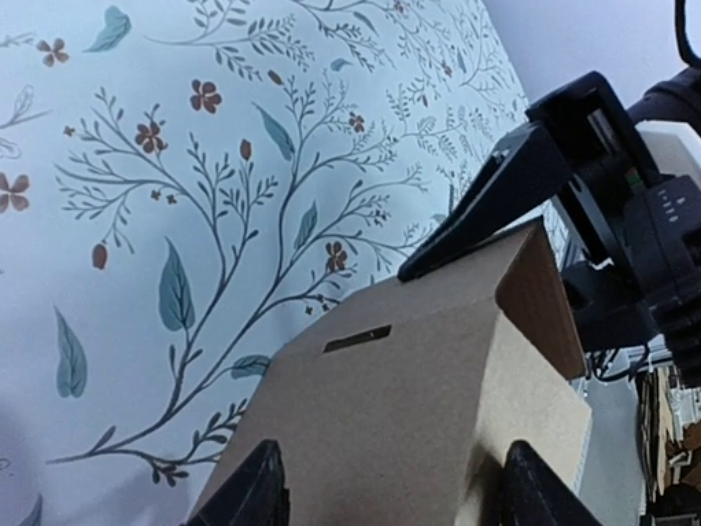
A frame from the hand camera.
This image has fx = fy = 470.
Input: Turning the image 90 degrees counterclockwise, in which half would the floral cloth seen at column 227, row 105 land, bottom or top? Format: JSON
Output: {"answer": "bottom"}
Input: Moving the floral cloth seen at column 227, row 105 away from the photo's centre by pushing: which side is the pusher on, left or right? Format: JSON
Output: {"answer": "right"}
